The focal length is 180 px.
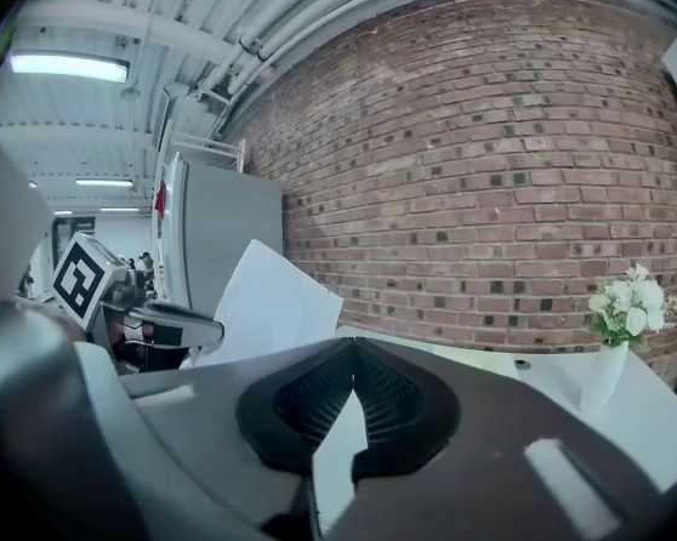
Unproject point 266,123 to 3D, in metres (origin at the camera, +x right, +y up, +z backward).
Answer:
(-0.585, 1.111, -1.119)

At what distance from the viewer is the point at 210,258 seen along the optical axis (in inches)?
26.87

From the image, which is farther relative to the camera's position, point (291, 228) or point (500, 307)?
point (291, 228)

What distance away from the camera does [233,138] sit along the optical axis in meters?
1.495

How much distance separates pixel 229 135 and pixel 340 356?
2427mm

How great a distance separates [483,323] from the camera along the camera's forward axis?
20.04 inches

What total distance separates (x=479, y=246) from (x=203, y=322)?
2.271 ft

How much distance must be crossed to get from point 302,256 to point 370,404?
95.1 cm

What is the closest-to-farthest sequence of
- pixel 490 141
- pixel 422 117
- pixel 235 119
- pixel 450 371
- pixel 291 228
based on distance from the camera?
pixel 450 371 < pixel 490 141 < pixel 422 117 < pixel 291 228 < pixel 235 119

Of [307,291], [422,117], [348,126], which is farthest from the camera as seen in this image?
[348,126]

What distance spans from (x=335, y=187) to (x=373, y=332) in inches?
26.94

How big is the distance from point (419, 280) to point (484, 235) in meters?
0.276

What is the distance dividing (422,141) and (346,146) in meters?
0.357

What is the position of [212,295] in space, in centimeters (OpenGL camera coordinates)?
(-52.3, -11.0, -69.9)

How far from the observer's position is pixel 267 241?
2.987 feet

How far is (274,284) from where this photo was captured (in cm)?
24.8

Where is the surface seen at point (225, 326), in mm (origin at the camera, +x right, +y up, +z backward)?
(-144, -73, -214)

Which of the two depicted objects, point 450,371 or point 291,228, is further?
point 291,228

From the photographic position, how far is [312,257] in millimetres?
954

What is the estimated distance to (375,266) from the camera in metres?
0.738

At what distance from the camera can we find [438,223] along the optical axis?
56.1 centimetres

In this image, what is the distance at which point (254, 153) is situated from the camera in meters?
1.238

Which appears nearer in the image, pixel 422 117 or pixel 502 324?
pixel 502 324
